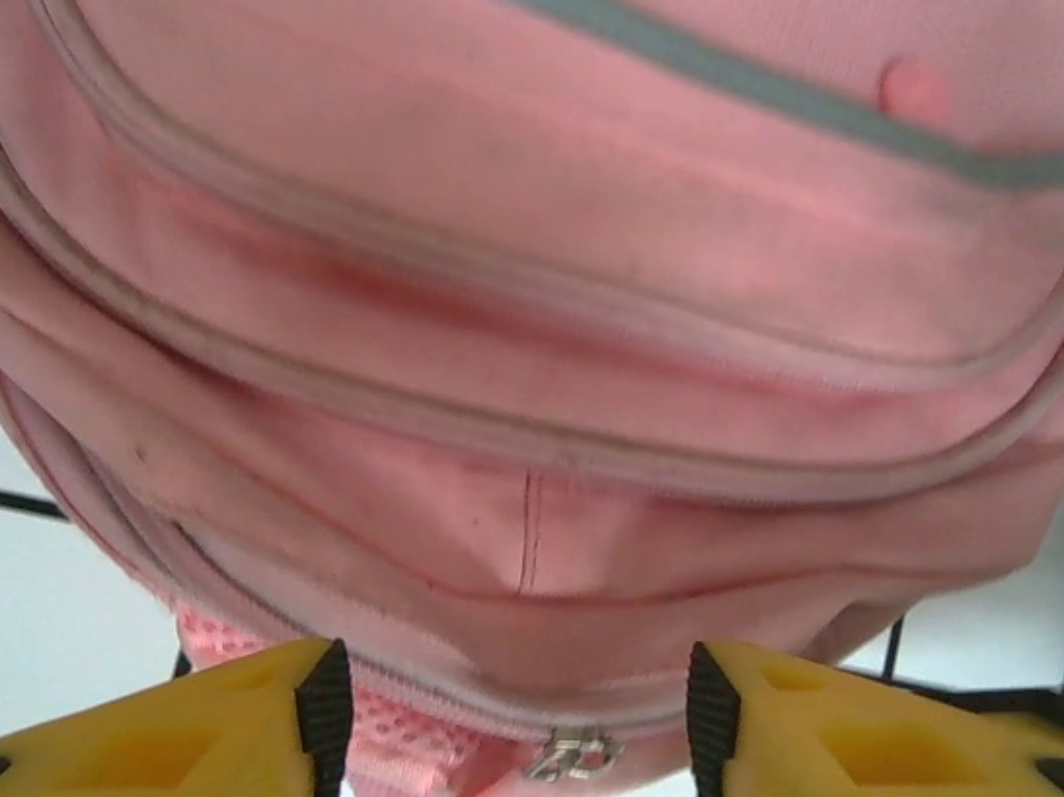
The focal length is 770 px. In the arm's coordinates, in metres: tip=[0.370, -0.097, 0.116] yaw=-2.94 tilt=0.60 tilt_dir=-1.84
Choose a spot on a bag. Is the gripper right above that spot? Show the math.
Bag: pixel (521, 308)
Where the gripper would land: (450, 614)
Error right in the image ≈ 0.014 m
Error up in the image ≈ 0.053 m
Image right, in the arm's axes = (cos(yaw), sin(yaw)) = (cos(-2.94), sin(-2.94)) = (-0.980, -0.200)
Image up, in the arm's axes = (-sin(yaw), cos(yaw)) = (0.200, -0.980)
Move = error right * image right + error up * image up = 0.014 * (-0.980, -0.200) + 0.053 * (0.200, -0.980) = (-0.003, -0.055) m
New position = tip + move = (0.370, -0.097) + (-0.003, -0.055) = (0.367, -0.152) m
Length of the move = sqrt((-0.003)^2 + (-0.055)^2) = 0.055 m
Lined up (within 0.02 m)? 0.055 >= 0.02, so no
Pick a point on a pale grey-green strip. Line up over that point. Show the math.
Pale grey-green strip: pixel (842, 117)
Where the gripper would land: (450, 614)
Error right in the image ≈ 0.085 m
Error up in the image ≈ 0.097 m
Image right, in the arm's axes = (cos(yaw), sin(yaw)) = (cos(-2.94), sin(-2.94)) = (-0.980, -0.200)
Image up, in the arm's axes = (-sin(yaw), cos(yaw)) = (0.200, -0.980)
Move = error right * image right + error up * image up = 0.085 * (-0.980, -0.200) + 0.097 * (0.200, -0.980) = (-0.064, -0.112) m
New position = tip + move = (0.370, -0.097) + (-0.064, -0.112) = (0.306, -0.209) m
Length of the move = sqrt((-0.064)^2 + (-0.112)^2) = 0.129 m
Lined up before the move (within 0.02 m)? 0.129 >= 0.02, so no
